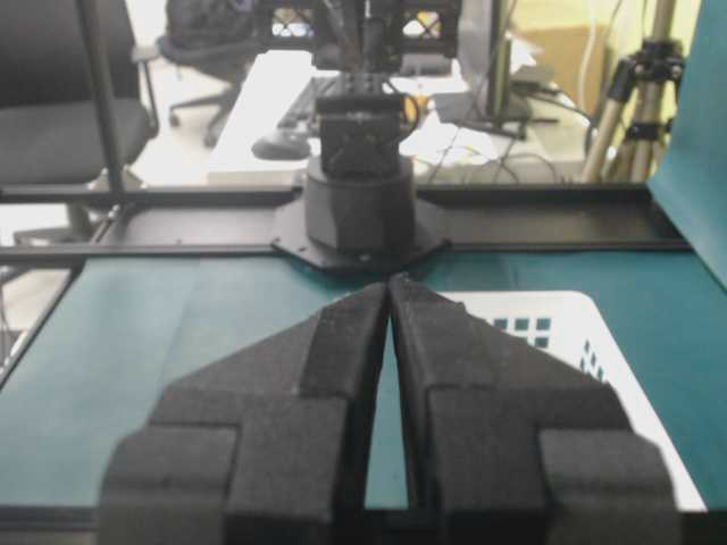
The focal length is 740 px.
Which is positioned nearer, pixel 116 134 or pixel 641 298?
pixel 641 298

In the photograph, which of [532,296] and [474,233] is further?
[474,233]

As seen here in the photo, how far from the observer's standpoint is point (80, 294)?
28.18 inches

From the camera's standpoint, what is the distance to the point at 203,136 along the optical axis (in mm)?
2595

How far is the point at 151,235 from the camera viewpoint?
2.707 ft

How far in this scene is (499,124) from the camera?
1.27 meters

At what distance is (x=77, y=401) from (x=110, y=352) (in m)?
0.07

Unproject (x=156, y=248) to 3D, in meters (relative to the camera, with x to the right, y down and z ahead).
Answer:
(-0.217, -0.038, 0.790)

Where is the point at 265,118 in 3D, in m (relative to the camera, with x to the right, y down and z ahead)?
(-0.157, -0.276, 1.237)

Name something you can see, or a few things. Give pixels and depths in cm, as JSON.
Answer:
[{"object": "table", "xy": [283, 102], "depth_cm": 130.5}]

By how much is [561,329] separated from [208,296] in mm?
347

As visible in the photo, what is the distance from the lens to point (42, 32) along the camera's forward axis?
1.89 metres

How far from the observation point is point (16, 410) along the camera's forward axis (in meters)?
0.57

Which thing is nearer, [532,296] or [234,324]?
[532,296]

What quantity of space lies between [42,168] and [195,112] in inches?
50.42

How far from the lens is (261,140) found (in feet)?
3.76

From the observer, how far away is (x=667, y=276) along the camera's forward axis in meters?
0.76

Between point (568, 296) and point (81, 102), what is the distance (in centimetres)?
180.1
